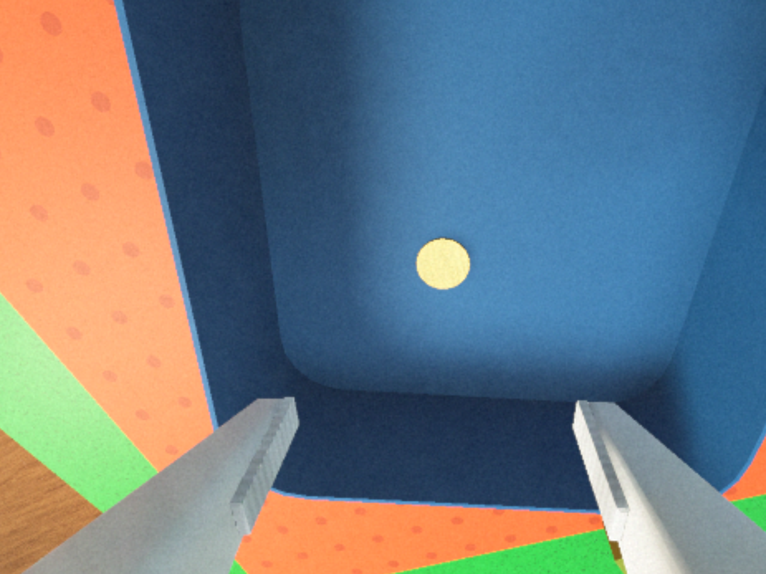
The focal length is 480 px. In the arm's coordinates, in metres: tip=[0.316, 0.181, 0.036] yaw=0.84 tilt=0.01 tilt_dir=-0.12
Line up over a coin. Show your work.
Coin: at (442, 263)
Going straight down, the gripper lands at: (442, 253)
Error right in the picture ≈ 0.000 m
Error up in the picture ≈ -0.004 m
Picture right, in the arm's axes = (cos(yaw), sin(yaw)) = (cos(0.84), sin(0.84)) = (0.667, 0.745)
Picture up, in the arm's axes = (-sin(yaw), cos(yaw)) = (-0.745, 0.667)
Move = error right × picture right + error up × picture up = 0.000 × (0.667, 0.745) + (-0.004) × (-0.745, 0.667) = (0.003, -0.003) m
Target = tip + move = (0.316, 0.181) + (0.003, -0.003) = (0.319, 0.178) m
Length of the move = √(0.003² + (-0.003)²) = 0.004 m
Lined up already (within 0.02 m)? 0.004 < 0.02, so yes
